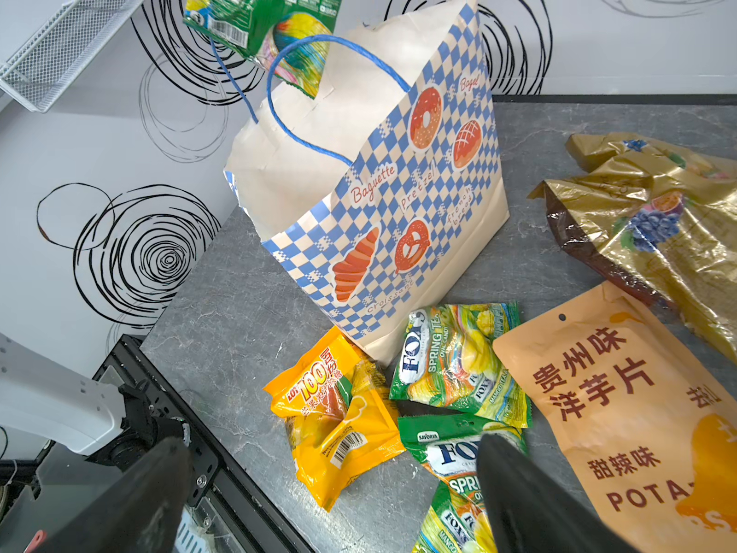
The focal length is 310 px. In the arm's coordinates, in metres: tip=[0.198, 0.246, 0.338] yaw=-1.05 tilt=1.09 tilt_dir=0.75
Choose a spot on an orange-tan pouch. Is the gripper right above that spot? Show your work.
Orange-tan pouch: pixel (336, 409)
Going straight down, the gripper lands at: (439, 474)
Gap right in the image ≈ -0.107 m
Gap up in the image ≈ 0.063 m
Image right, in the arm's axes = (cos(yaw), sin(yaw)) = (cos(-1.05), sin(-1.05)) = (0.498, -0.867)
Image up, in the arm's axes = (-sin(yaw), cos(yaw)) = (0.867, 0.498)
Move = gap right * image right + gap up * image up = -0.107 * (0.498, -0.867) + 0.063 * (0.867, 0.498) = (0.001, 0.124) m
Goal = tip + move = (0.198, 0.246) + (0.001, 0.124) = (0.199, 0.370) m
Length of the move = sqrt(0.001^2 + 0.124^2) = 0.124 m
Lined up (within 0.02 m)? 0.124 >= 0.02, so no
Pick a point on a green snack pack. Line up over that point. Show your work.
Green snack pack: pixel (450, 373)
Going straight down, the gripper lands at: (439, 474)
Gap right in the image ≈ 0.027 m
Gap up in the image ≈ 0.091 m
Image right, in the arm's axes = (cos(yaw), sin(yaw)) = (cos(-1.05), sin(-1.05)) = (0.498, -0.867)
Image up, in the arm's axes = (-sin(yaw), cos(yaw)) = (0.867, 0.498)
Move = gap right * image right + gap up * image up = 0.027 * (0.498, -0.867) + 0.091 * (0.867, 0.498) = (0.092, 0.022) m
Goal = tip + move = (0.198, 0.246) + (0.092, 0.022) = (0.290, 0.268) m
Length of the move = sqrt(0.092^2 + 0.022^2) = 0.095 m
Lined up before the move (within 0.02 m)? 0.095 >= 0.02, so no
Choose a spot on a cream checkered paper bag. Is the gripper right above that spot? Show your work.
Cream checkered paper bag: pixel (376, 210)
Going straight down, the gripper lands at: (439, 474)
Gap right in the image ≈ 0.003 m
Gap up in the image ≈ 0.177 m
Image right, in the arm's axes = (cos(yaw), sin(yaw)) = (cos(-1.05), sin(-1.05)) = (0.498, -0.867)
Image up, in the arm's axes = (-sin(yaw), cos(yaw)) = (0.867, 0.498)
Move = gap right * image right + gap up * image up = 0.003 * (0.498, -0.867) + 0.177 * (0.867, 0.498) = (0.155, 0.086) m
Goal = tip + move = (0.198, 0.246) + (0.155, 0.086) = (0.353, 0.332) m
Length of the move = sqrt(0.155^2 + 0.086^2) = 0.177 m
Lined up (within 0.02 m)? 0.177 >= 0.02, so no
